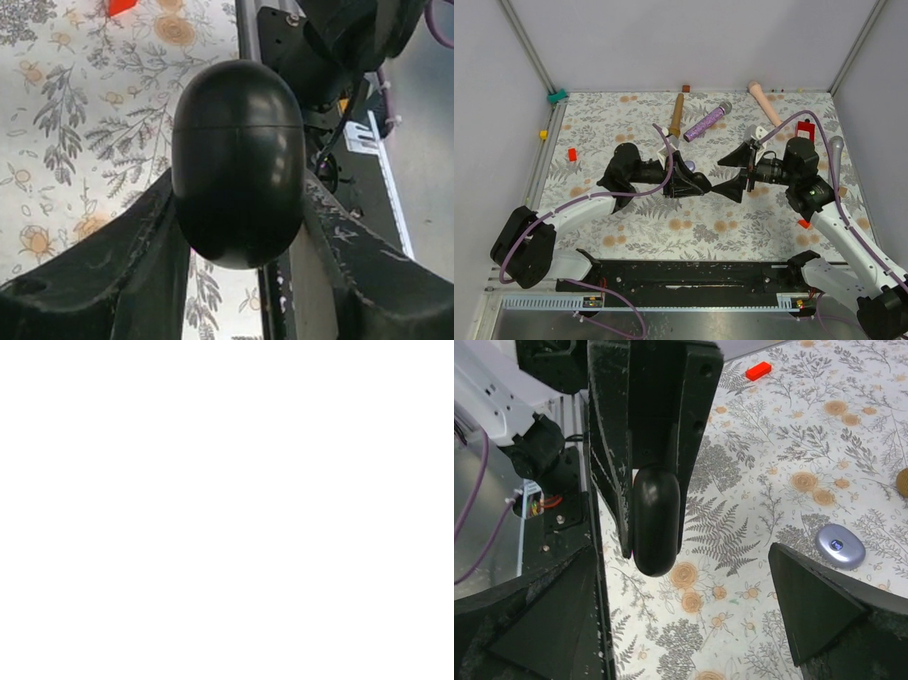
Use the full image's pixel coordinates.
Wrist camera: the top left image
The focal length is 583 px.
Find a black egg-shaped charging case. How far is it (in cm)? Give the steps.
Pixel: (237, 161)
Opposite edges: (239, 59), (239, 268)
Apparent span = 268 − 59 = 209 px
Actual span ≈ 3.7 cm
Depth = focal length × actual span ÷ apparent span = 583 × 3.7 ÷ 209 = 10.3 cm
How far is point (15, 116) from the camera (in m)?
0.409
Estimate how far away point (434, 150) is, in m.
0.575
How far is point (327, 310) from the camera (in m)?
0.076
